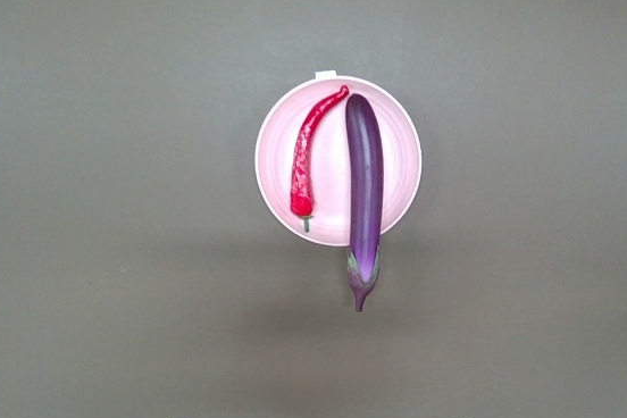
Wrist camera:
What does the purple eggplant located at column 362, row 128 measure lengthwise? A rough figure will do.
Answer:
24cm
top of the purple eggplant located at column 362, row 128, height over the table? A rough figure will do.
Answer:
5cm
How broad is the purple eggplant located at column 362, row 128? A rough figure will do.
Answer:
4cm
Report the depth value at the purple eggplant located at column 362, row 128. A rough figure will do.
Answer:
49cm
